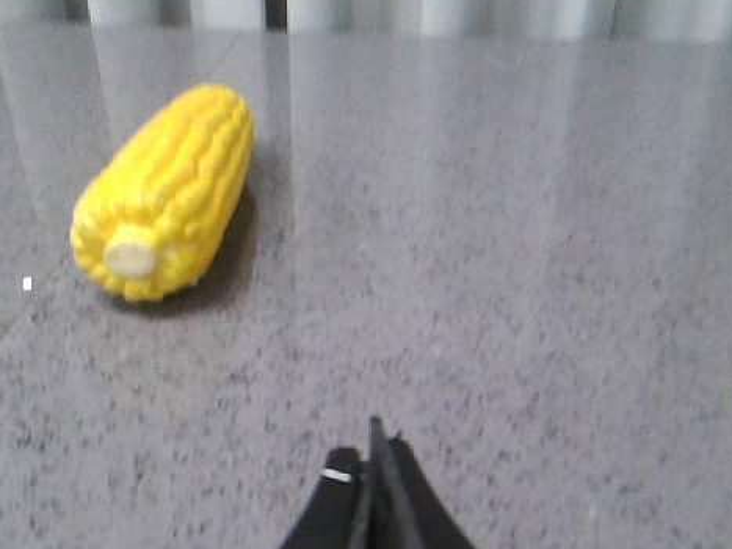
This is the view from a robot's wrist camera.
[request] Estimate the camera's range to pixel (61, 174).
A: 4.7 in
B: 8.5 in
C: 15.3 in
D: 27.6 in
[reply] C
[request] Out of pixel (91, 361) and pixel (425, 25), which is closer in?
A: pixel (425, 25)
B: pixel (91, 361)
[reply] B
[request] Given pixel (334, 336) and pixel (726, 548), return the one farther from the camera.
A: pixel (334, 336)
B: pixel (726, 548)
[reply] A
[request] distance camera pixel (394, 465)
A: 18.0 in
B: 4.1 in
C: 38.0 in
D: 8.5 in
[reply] B
